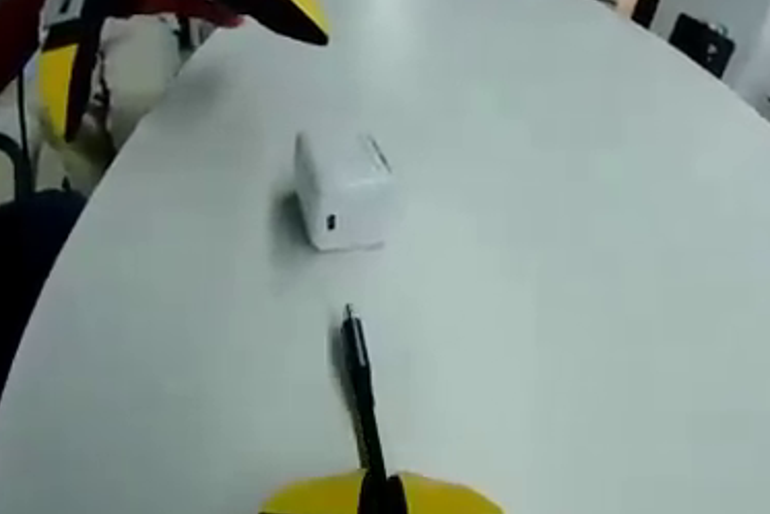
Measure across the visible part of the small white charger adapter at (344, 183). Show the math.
Actual span ≈ 5.4 cm
Endpoints: (333, 128), (357, 248)
Apparent span = √((357 − 333)² + (248 − 128)²) = 122 px
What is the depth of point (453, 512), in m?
0.089
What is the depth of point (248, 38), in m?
0.362
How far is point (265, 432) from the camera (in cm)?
12.9
